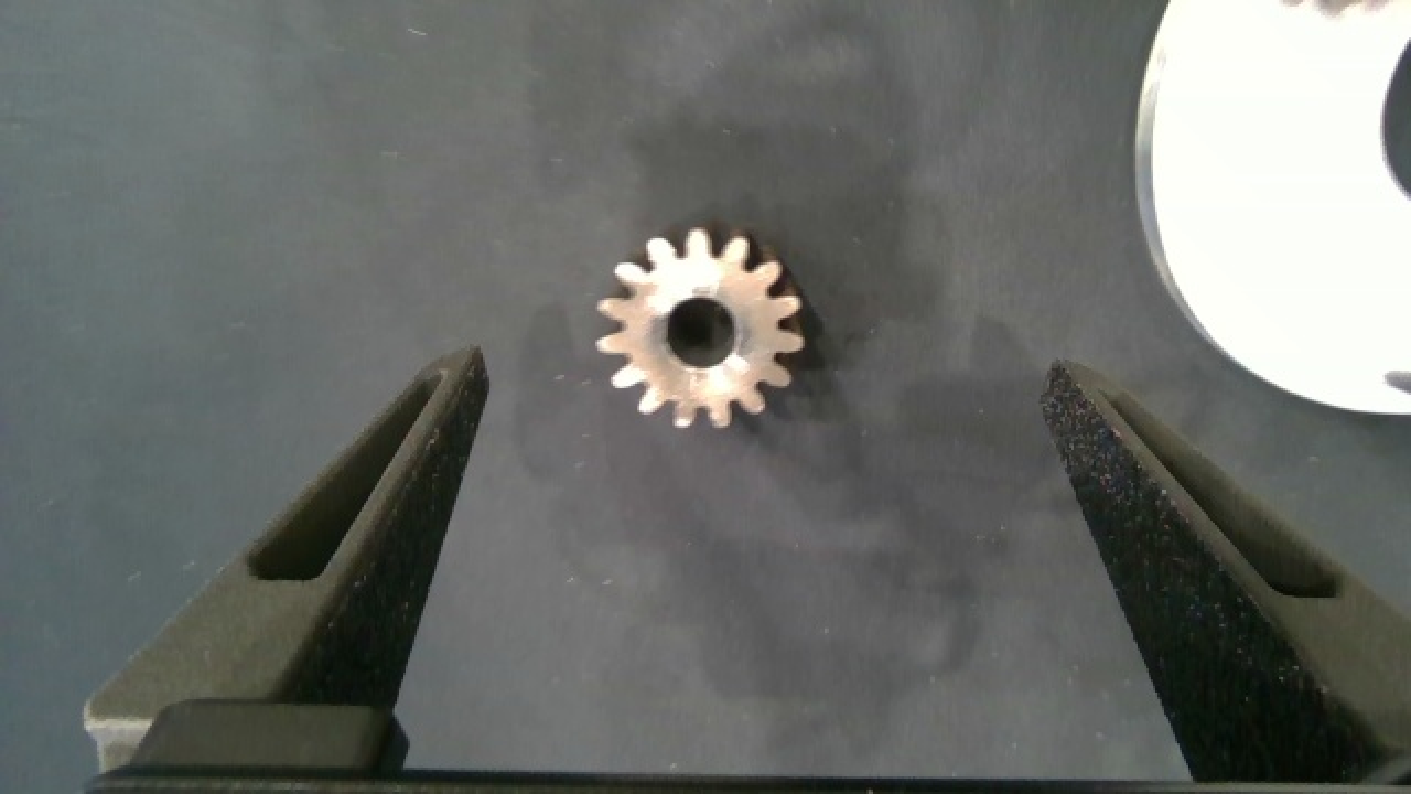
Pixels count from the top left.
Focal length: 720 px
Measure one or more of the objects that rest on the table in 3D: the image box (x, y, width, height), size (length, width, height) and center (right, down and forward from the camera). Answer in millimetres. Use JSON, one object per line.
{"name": "small metal gear", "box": [597, 229, 208, 199], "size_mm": [41, 39, 25], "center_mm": [-1, -17, 163]}

